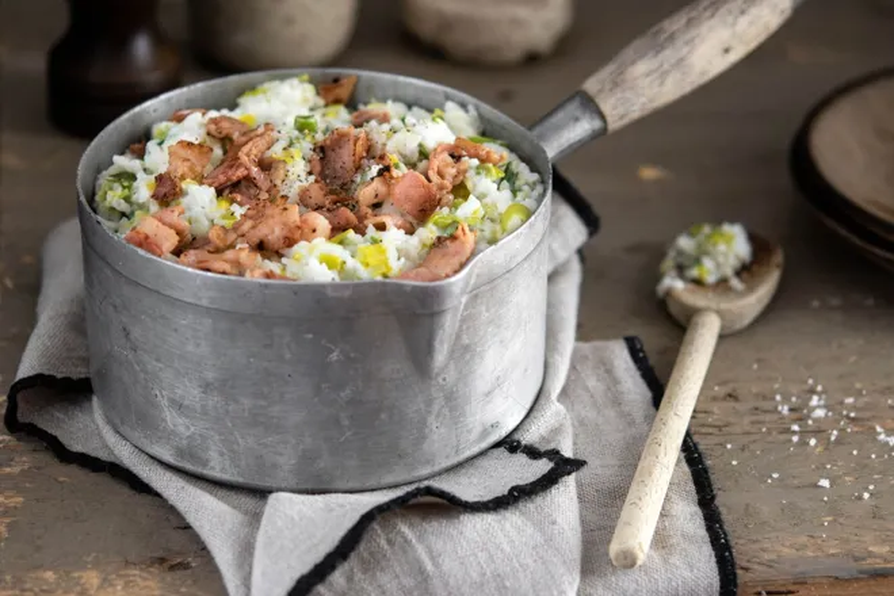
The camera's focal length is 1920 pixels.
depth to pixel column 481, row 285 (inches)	26.8
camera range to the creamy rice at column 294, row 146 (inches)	29.6
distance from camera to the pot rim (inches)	25.7
